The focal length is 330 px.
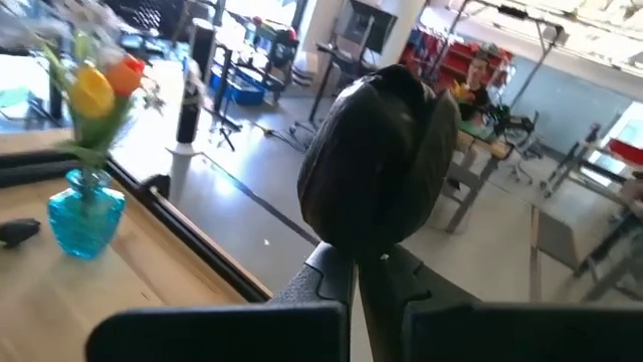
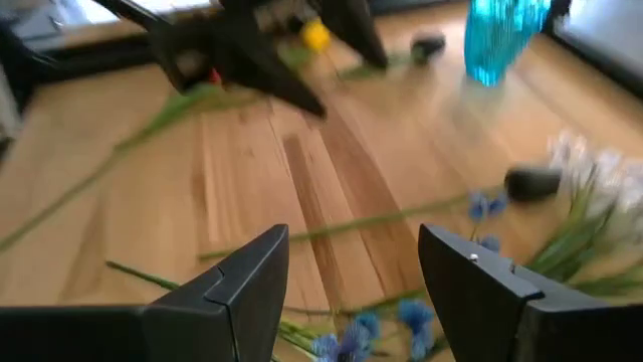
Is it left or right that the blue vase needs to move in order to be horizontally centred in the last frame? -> Left
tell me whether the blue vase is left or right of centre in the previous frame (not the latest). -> Left
